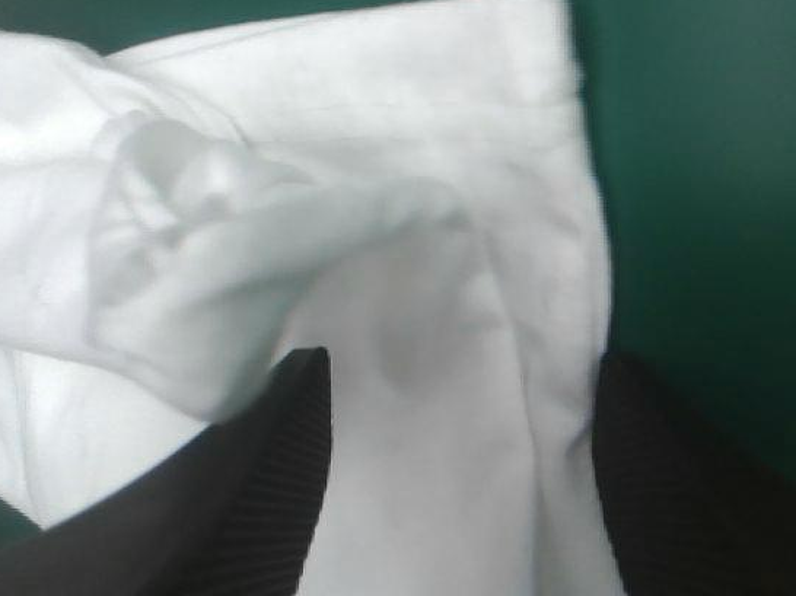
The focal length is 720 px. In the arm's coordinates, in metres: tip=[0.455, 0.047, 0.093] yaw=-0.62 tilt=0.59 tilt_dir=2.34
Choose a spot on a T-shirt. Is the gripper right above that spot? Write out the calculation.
T-shirt: pixel (430, 115)
Where the gripper would land: (484, 385)
Error right in the picture ≈ -0.015 m
Error up in the picture ≈ 0.046 m
Picture right, in the arm's axes = (cos(yaw), sin(yaw)) = (cos(-0.62), sin(-0.62)) = (0.814, -0.581)
Picture up, in the arm's axes = (-sin(yaw), cos(yaw)) = (0.581, 0.814)
Move = error right × picture right + error up × picture up = -0.015 × (0.814, -0.581) + 0.046 × (0.581, 0.814) = (0.015, 0.046) m
Goal = tip + move = (0.455, 0.047) + (0.015, 0.046) = (0.470, 0.093) m
Length of the move = √(0.015² + 0.046²) = 0.048 m
Lined up (within 0.02 m)? 0.048 ≥ 0.02, so no
